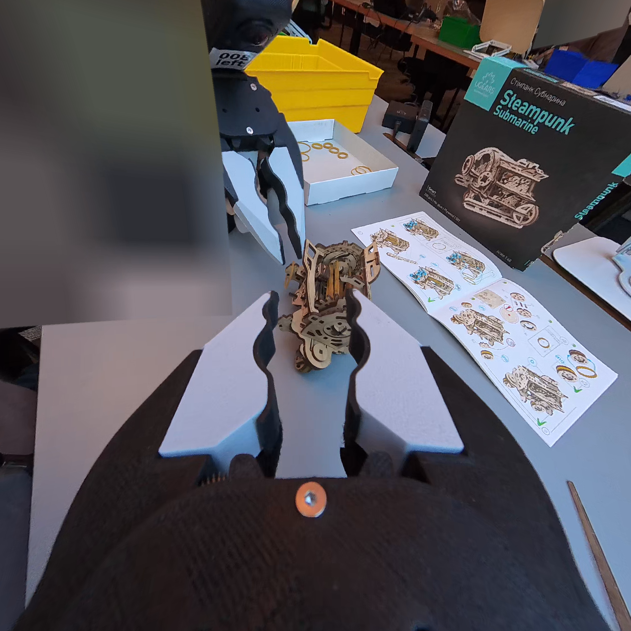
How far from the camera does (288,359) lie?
0.236 m

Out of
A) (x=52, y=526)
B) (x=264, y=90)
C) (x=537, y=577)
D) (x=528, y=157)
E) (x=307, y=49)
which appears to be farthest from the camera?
(x=307, y=49)

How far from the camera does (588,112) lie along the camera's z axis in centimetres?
25.4

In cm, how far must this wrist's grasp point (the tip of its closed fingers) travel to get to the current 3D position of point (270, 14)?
16.9

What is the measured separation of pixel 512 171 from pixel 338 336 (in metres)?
0.316

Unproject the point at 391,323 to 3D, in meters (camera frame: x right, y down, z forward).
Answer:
(0.031, 0.003, 0.106)

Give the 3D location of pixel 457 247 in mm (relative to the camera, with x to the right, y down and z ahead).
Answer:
(196, -94, 365)

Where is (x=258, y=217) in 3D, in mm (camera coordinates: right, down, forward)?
(-50, -85, 229)

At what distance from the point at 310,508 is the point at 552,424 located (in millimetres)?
288

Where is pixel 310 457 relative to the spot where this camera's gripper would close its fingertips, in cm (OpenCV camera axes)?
(-0.2, 11.7, 4.1)

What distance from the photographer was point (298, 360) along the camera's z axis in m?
0.226

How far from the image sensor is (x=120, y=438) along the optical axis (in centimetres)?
6.5

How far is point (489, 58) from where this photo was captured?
1.003 ft

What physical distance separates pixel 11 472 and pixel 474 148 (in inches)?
21.56

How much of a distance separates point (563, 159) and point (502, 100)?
9.8 cm

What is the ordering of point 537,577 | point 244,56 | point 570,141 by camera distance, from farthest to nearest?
1. point 570,141
2. point 244,56
3. point 537,577

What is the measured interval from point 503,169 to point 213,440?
1.397ft

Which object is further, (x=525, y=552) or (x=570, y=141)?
(x=570, y=141)

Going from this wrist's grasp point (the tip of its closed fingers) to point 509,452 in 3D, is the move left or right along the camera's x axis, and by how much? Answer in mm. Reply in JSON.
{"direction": "right", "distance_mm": 47}

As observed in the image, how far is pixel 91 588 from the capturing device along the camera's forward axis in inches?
1.59

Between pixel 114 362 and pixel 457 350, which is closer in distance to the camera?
pixel 114 362

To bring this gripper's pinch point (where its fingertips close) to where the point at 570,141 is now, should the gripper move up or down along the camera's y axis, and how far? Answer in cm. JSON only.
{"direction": "up", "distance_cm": 16.5}

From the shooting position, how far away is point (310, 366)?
21.3 centimetres

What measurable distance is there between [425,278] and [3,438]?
1.293 ft

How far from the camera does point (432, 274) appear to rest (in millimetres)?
322

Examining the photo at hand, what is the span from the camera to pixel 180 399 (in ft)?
0.245

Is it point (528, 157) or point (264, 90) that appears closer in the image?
point (264, 90)
